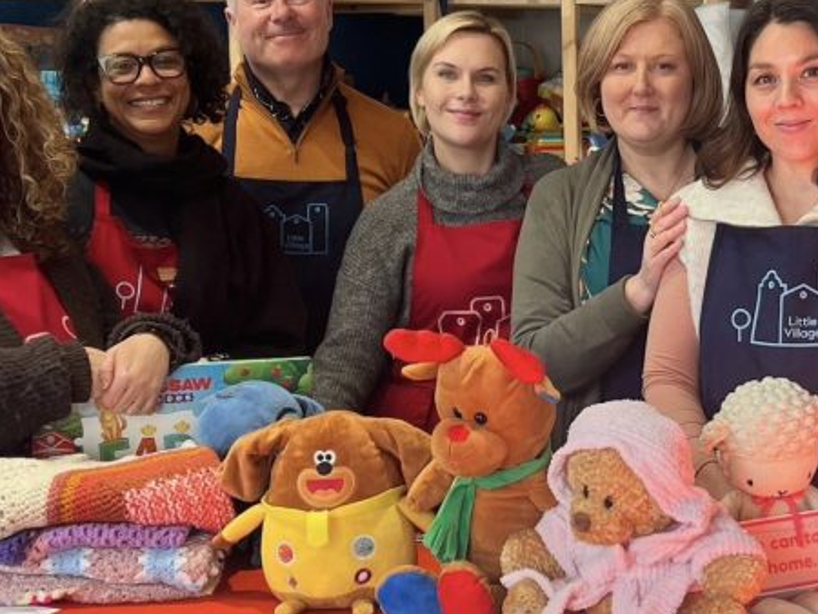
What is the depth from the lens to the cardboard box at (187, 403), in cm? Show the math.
Edges: (61, 419), (319, 412)
True size parallel to the image plane ≈ 35.3 cm
Apparent size = √((319 - 61)² + (419 - 412)²) = 258 px
Focal length ≈ 1560 px
Depth = focal length · true size / apparent size = 1560 · 35.3 / 258 = 213.4 cm
